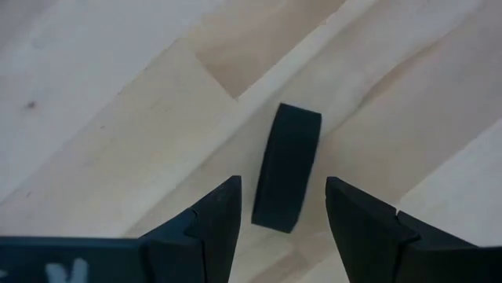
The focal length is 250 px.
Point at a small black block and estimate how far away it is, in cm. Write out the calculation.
Location: (293, 137)
Opposite edges: (270, 227), (301, 109)
Size in pixels = √((301 − 270)² + (227 − 109)²) = 122 px
Real size ≈ 5.7 cm
Distance from the camera = focal length × real size ÷ size in pixels = 250 × 5.7 ÷ 122 = 11.7 cm
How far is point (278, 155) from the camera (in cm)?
11.6
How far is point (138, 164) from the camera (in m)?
0.14
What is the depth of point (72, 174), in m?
0.14
